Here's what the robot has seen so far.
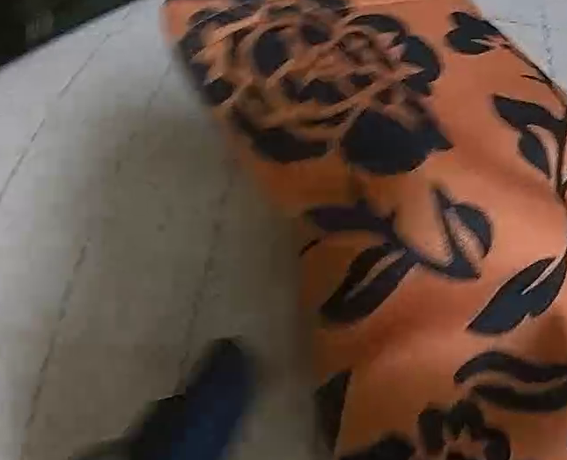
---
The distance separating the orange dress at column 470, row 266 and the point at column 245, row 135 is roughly three inches.
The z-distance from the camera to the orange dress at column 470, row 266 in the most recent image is five inches.
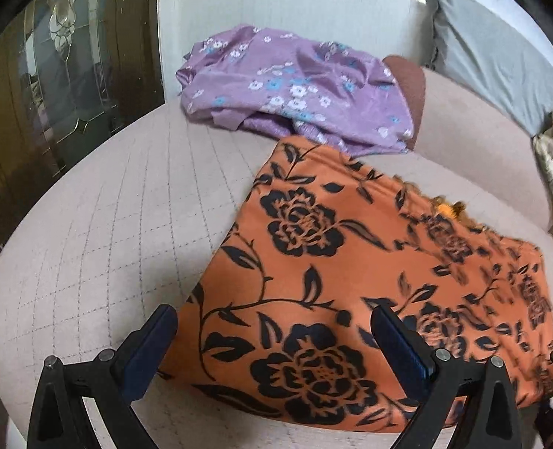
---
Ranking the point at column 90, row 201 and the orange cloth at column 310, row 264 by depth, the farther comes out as the point at column 90, row 201.
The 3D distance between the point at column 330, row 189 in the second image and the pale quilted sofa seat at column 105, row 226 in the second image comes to ten inches.
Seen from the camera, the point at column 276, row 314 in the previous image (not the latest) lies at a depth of six inches.
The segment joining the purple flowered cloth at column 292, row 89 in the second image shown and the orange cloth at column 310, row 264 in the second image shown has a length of eleven inches.
